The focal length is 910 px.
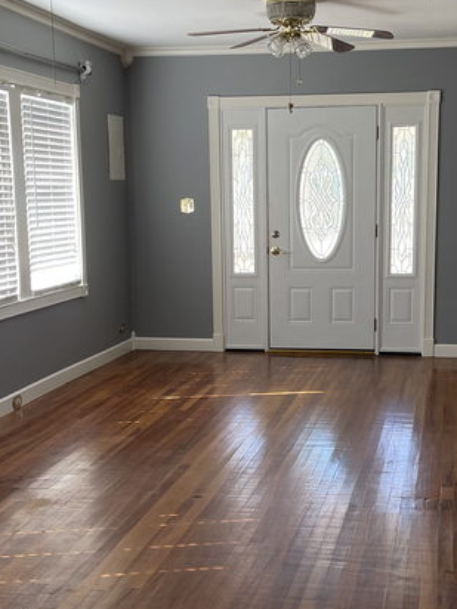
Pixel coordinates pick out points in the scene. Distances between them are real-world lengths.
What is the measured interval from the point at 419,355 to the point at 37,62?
3.97 metres

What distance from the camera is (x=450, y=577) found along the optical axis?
3409 mm

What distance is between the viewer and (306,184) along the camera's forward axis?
320 inches

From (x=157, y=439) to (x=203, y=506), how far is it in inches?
49.3

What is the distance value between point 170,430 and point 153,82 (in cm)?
383

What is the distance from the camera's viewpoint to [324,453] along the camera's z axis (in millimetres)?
5101

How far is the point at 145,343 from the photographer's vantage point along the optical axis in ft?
28.3

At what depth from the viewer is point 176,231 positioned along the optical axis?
27.6ft

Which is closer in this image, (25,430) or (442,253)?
(25,430)

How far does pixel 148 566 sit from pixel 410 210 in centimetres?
510

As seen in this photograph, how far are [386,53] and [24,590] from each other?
5.85 metres

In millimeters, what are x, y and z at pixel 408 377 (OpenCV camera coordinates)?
(1423, 580, 7129)

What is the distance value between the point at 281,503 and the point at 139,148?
15.9 feet

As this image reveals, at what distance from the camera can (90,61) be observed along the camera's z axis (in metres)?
7.56

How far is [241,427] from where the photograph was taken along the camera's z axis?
5701 mm

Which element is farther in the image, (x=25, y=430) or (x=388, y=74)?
(x=388, y=74)

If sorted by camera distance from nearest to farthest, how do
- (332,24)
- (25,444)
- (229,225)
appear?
1. (25,444)
2. (332,24)
3. (229,225)

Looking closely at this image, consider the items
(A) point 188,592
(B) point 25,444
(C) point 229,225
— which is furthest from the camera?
(C) point 229,225

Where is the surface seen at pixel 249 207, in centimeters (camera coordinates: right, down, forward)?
(19, -86, 828)

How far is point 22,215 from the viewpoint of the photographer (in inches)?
250

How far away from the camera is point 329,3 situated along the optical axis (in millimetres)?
6157

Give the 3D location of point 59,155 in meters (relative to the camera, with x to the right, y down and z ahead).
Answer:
(-1.26, -1.10, 7.01)

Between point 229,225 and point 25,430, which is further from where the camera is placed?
point 229,225
